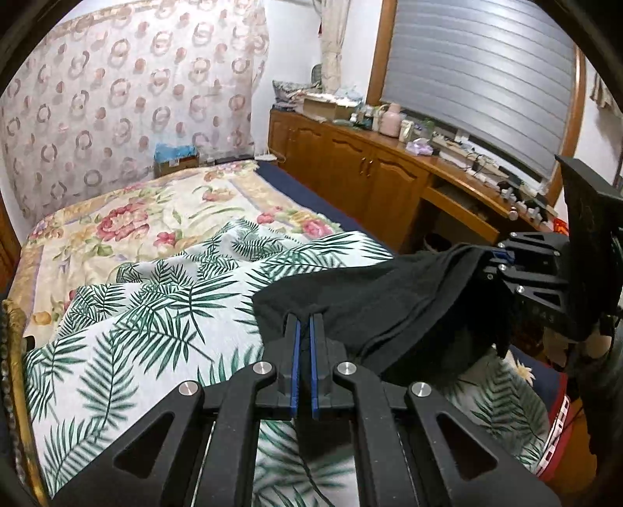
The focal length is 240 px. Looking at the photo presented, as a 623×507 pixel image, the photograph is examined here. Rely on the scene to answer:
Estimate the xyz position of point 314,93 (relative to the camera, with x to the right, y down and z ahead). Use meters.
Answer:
(0.065, -1.293, 1.513)

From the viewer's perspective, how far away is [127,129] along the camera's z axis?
1130 mm

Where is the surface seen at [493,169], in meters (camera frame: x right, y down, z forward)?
(1.064, -0.526, 0.986)

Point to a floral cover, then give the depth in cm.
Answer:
(129,218), 71.8 cm

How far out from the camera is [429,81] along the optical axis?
3.603ft

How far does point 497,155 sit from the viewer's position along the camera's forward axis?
994 mm

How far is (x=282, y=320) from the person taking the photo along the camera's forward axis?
21.2 centimetres

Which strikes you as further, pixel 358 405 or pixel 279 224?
pixel 279 224

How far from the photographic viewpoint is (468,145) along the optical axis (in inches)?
44.44

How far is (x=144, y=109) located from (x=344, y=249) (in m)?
1.753

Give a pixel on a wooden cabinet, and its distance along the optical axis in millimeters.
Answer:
[374,183], 1288 millimeters

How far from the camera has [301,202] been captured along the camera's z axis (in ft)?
3.033

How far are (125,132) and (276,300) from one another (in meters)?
1.783

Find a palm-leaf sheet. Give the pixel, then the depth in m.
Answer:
[148,312], 0.213 m

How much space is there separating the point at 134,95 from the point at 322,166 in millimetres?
1470

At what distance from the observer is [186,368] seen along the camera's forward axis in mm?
183

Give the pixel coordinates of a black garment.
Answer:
(374, 304)

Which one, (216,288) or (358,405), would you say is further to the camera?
(216,288)

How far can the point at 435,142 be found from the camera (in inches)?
48.46

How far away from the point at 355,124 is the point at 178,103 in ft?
4.184

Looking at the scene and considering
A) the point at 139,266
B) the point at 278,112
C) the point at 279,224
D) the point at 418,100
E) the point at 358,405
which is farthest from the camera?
the point at 278,112
